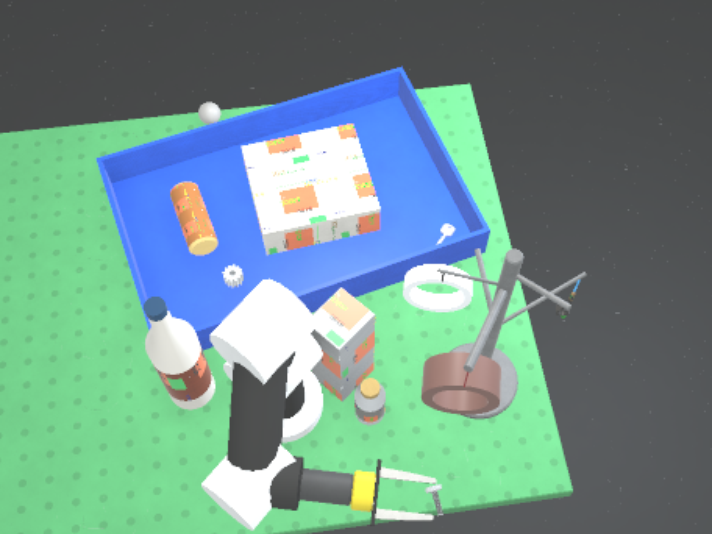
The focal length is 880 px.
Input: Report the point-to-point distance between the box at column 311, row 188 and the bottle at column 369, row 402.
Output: 1.4 feet
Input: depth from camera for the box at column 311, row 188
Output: 5.2 feet
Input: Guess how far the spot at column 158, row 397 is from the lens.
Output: 4.8 feet
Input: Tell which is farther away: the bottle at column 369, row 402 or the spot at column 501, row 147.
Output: The spot at column 501, row 147
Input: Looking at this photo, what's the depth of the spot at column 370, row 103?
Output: 5.8 feet
